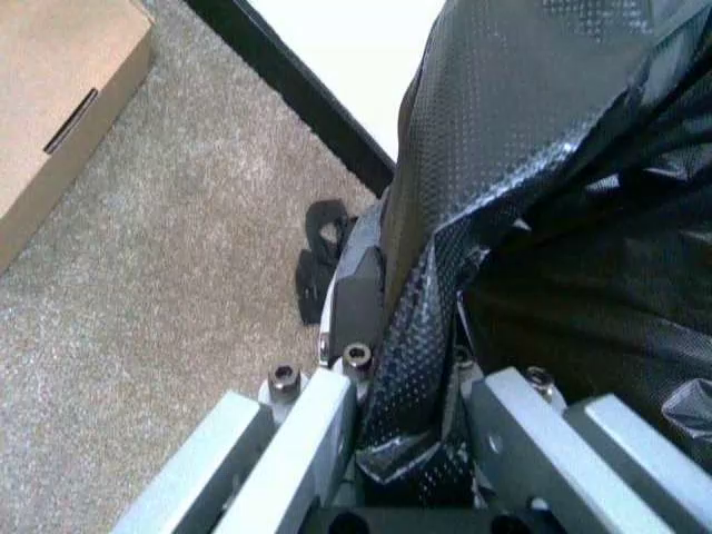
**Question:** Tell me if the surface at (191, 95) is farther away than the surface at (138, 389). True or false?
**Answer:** true

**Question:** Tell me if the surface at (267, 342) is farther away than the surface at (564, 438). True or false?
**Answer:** true

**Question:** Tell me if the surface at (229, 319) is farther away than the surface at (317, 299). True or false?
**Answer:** false

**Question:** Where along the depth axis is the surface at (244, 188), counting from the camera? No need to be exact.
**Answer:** It's about 0.37 m away.

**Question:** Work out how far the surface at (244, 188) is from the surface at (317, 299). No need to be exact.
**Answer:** Around 0.12 m, point to point.

